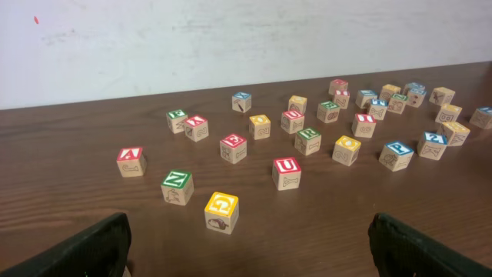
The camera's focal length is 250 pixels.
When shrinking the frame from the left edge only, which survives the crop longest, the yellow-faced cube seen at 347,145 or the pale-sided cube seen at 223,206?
the yellow-faced cube
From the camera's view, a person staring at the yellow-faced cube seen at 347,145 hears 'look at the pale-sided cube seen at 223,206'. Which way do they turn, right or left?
left
